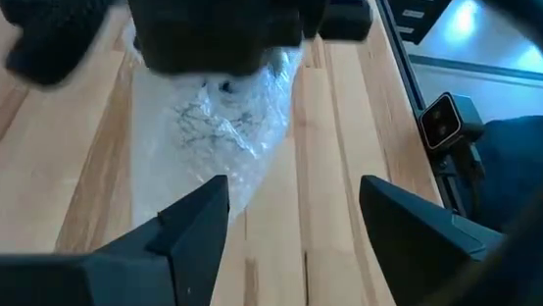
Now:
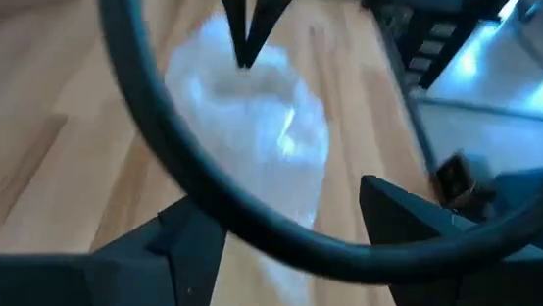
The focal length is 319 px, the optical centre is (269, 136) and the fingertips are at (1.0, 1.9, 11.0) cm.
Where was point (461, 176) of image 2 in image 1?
[447, 116]
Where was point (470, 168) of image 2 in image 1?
[457, 109]
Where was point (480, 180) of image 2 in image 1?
[467, 121]
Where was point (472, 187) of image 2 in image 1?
[459, 128]
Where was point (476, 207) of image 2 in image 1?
[462, 148]
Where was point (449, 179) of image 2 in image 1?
[435, 121]
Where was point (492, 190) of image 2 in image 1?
[479, 130]
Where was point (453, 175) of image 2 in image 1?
[439, 116]
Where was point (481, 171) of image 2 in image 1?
[469, 113]
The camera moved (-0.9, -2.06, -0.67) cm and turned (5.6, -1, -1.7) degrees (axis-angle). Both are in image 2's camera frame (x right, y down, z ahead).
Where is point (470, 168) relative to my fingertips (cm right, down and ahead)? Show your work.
In image 1: (457, 109)
Lens distortion: small
Without the rotation = (457, 109) rotated by (-5.6, 1, 1.7) degrees = (464, 146)
Parallax in y = 146 - 168 = -22 px
Pixels from centre = 146 - 136 = 10 px
Depth = (focal length × move down - pixels from centre × move ahead) / parallax = (319 × (-2.06) - 10 × (-0.67)) / (-22) = (-657.14 - (-6.7)) / (-22) = -650.44 / (-22) = 29.6 cm
Right of the camera ≈ 19.0 cm
Down from the camera ≈ 2.9 cm
Offset = (right, down, depth) - fingertips = (19.0, 2.9, 29.6) - (1.0, 1.9, 11.0) = (18.0, 1.0, 18.6) cm
Between the fingers? no
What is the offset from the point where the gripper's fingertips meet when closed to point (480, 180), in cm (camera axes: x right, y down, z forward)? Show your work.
In image 1: (467, 121)
Lens distortion: small
Without the rotation = (467, 121) rotated by (-5.6, 1, 1.7) degrees = (475, 158)
Parallax in y = 158 - 180 = -22 px
Pixels from centre = 158 - 136 = 22 px
Depth = (focal length × move down - pixels from centre × move ahead) / parallax = (319 × (-2.06) - 22 × (-0.67)) / (-22) = (-657.14 - (-14.74)) / (-22) = -642.4 / (-22) = 29.2 cm
Right of the camera ≈ 19.7 cm
Down from the camera ≈ 4.1 cm
Offset = (right, down, depth) - fingertips = (19.7, 4.1, 29.2) - (1.0, 1.9, 11.0) = (18.7, 2.2, 18.2) cm
Between the fingers? no
